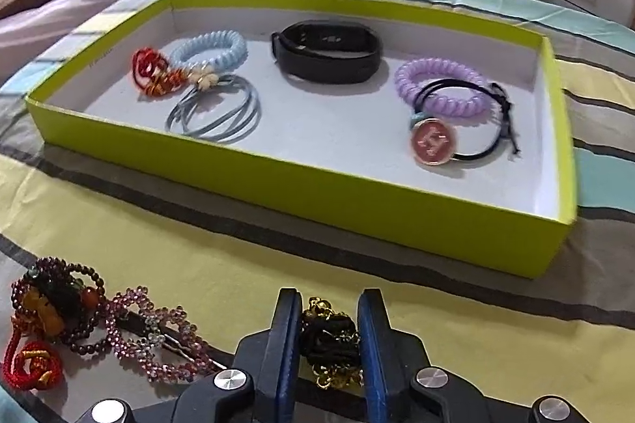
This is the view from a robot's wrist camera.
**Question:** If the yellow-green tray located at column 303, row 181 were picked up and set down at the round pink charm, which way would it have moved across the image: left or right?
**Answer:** Right

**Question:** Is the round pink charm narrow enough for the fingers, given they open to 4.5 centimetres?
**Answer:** Yes

